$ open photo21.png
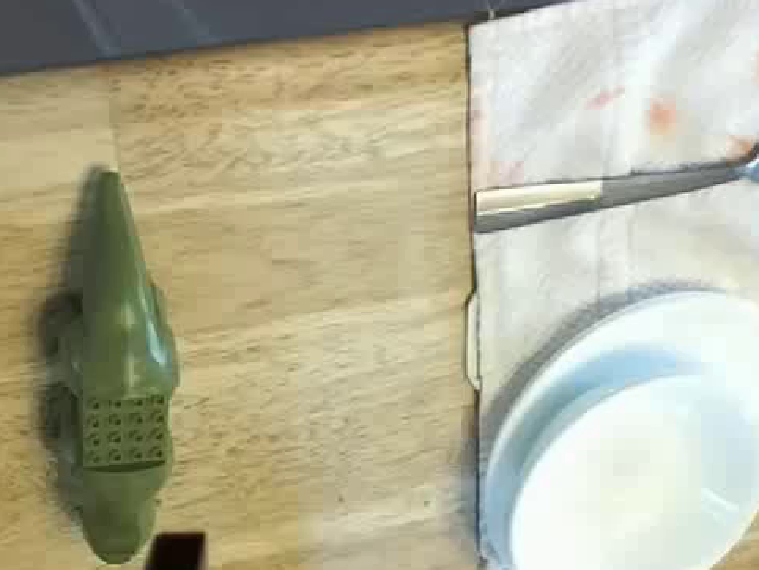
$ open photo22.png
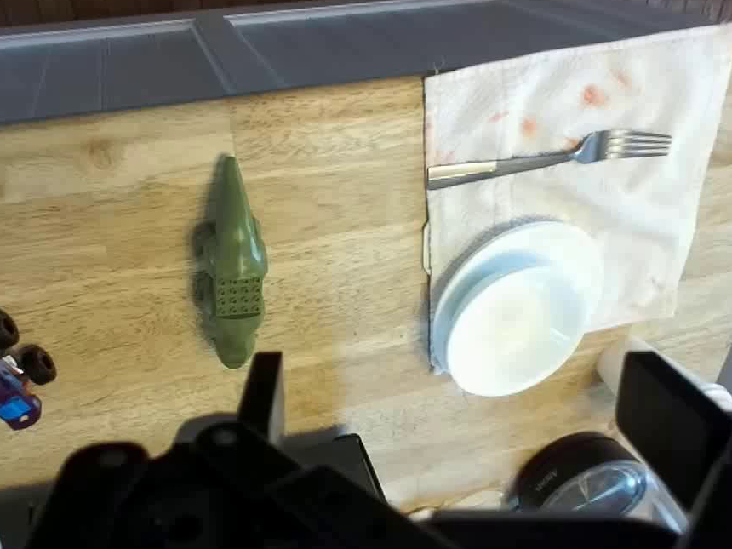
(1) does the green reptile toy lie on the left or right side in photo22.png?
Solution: Left.
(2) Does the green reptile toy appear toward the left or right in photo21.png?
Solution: Left.
